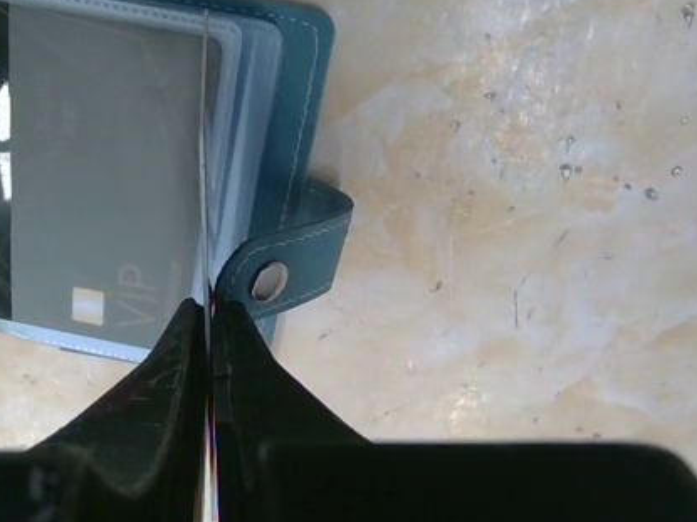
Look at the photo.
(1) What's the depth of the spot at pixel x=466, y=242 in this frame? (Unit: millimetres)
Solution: It's roughly 190 mm from the lens.
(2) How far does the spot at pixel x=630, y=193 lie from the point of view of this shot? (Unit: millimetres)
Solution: 185 mm, roughly.
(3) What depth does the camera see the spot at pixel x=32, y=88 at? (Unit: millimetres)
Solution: Roughly 156 mm from the viewpoint.
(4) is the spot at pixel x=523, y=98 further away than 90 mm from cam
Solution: yes
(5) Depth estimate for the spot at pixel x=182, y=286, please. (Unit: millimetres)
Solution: Depth: 182 mm.
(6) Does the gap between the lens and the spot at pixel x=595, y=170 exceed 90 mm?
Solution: yes
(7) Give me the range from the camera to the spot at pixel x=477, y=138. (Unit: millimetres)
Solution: Estimated at 176 mm.
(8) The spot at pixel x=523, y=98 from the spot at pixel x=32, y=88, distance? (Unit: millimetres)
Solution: Approximately 113 mm.
